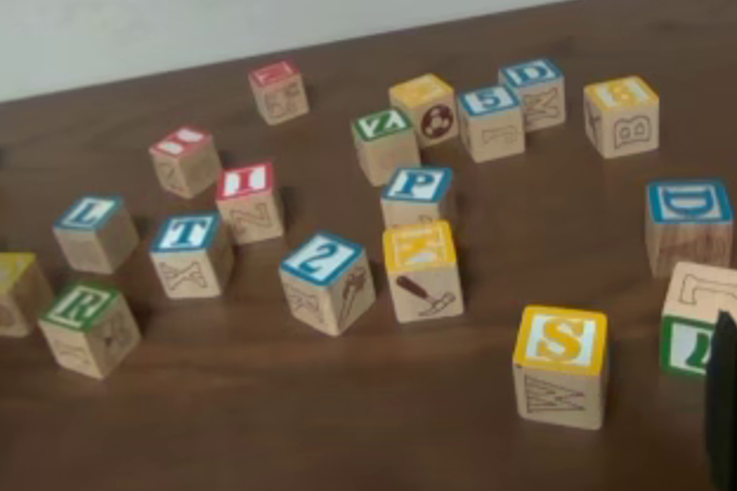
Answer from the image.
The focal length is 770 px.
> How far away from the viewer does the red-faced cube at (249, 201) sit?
Approximately 15.8 inches.
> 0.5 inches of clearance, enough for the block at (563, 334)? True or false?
False.
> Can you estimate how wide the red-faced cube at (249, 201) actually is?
Approximately 1.2 inches.
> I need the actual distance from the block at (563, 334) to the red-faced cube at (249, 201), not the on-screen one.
Approximately 7.1 inches.
